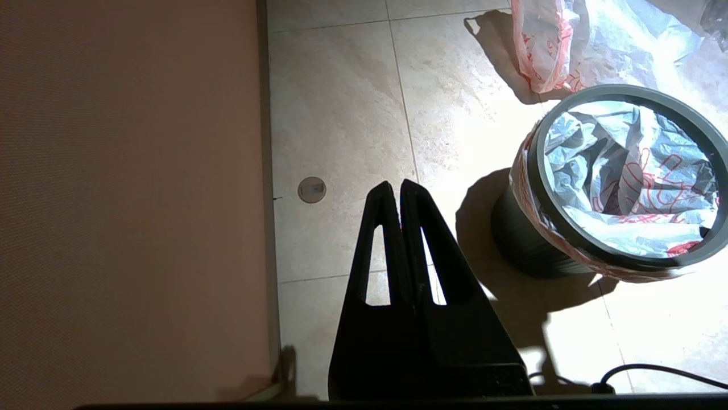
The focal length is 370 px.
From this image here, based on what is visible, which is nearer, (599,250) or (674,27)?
(599,250)

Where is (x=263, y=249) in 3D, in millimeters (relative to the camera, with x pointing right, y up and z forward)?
(-182, -70, 675)

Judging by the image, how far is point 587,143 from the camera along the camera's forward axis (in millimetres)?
551

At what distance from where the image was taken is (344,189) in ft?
2.593

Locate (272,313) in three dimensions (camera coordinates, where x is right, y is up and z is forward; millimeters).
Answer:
(-163, -185, 665)

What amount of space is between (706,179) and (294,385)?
70.4 centimetres

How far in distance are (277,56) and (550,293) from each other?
2.668 ft

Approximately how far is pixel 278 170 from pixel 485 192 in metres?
0.447

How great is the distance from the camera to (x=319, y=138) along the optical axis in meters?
0.830

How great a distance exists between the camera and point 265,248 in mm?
691

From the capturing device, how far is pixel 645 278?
17.68 inches

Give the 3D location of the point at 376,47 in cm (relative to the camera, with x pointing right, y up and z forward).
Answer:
(3.4, 40.6, 91.2)

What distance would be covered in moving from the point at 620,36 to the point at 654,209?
345 mm

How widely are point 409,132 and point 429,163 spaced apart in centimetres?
8.7

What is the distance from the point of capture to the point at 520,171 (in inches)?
19.86

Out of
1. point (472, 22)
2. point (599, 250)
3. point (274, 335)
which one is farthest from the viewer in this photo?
point (472, 22)

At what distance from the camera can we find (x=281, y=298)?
2.348ft

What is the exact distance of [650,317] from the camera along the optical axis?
0.691m

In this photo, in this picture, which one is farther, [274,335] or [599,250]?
[274,335]

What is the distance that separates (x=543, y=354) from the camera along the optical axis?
0.674 meters

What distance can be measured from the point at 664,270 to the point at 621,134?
0.223 meters

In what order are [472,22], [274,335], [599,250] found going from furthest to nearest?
[472,22] → [274,335] → [599,250]
